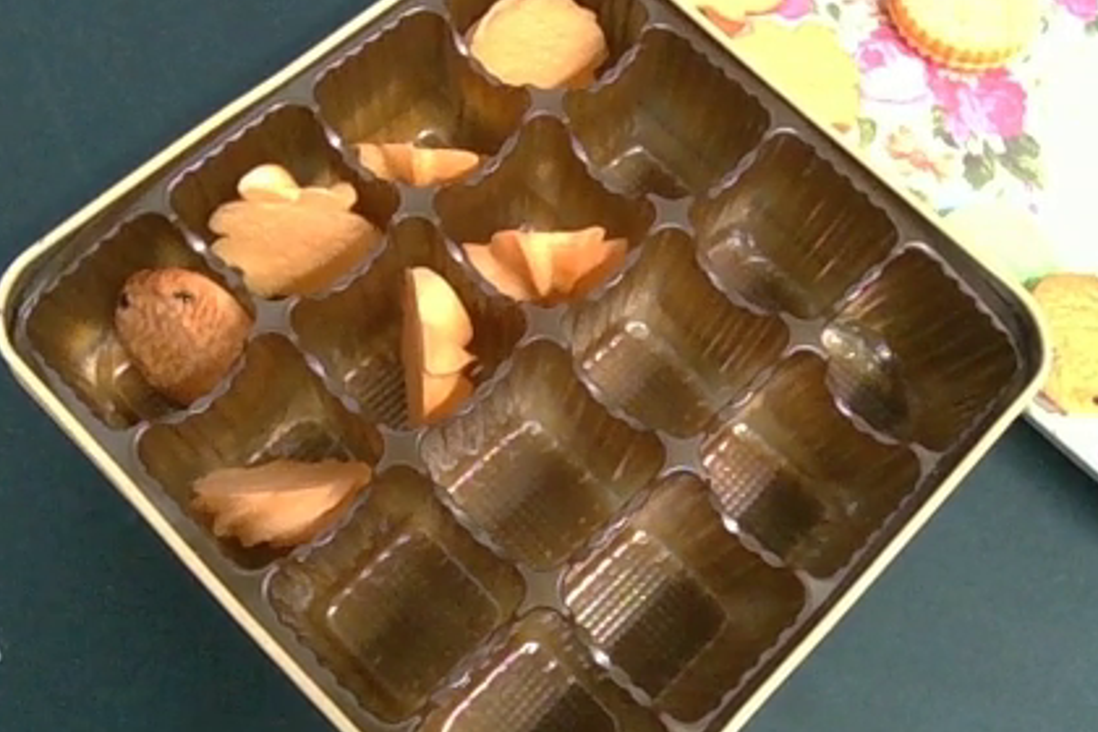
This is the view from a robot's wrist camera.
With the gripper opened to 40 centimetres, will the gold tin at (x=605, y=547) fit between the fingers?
Yes.
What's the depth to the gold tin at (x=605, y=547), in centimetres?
28.0 centimetres.
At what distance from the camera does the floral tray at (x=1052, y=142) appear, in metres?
0.353 metres.
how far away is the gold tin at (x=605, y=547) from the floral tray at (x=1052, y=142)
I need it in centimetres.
19.5 centimetres.
